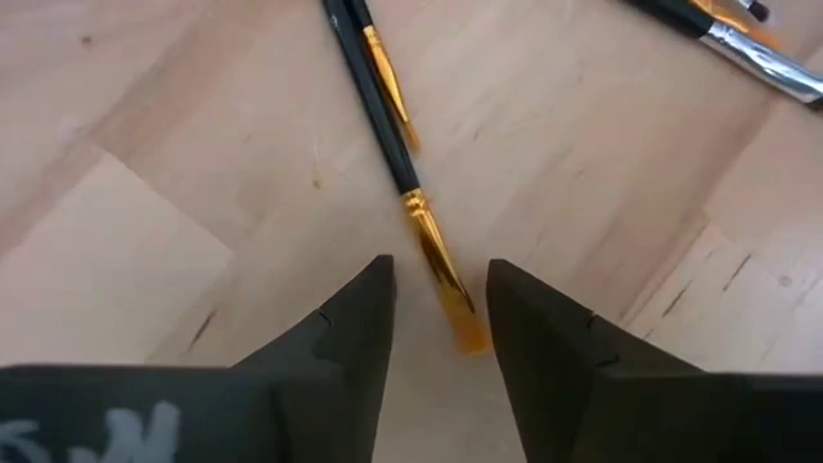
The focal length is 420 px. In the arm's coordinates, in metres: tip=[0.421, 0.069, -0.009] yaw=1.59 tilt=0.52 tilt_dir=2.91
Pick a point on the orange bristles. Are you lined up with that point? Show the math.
Orange bristles: pixel (449, 290)
Going straight down, the gripper lands at: (448, 304)
Error right in the image ≈ -0.001 m
Error up in the image ≈ 0.004 m
Image right, in the arm's axes = (cos(yaw), sin(yaw)) = (cos(1.59), sin(1.59)) = (-0.019, 1.000)
Image up, in the arm's axes = (-sin(yaw), cos(yaw)) = (-1.000, -0.019)
Move = error right * image right + error up * image up = -0.001 * (-0.019, 1.000) + 0.004 * (-1.000, -0.019) = (-0.004, -0.001) m
New position = tip + move = (0.421, 0.069) + (-0.004, -0.001) = (0.417, 0.068) m
Length of the move = sqrt((-0.004)^2 + (-0.001)^2) = 0.004 m
Lined up (within 0.02 m)? 0.004 < 0.02, so yes
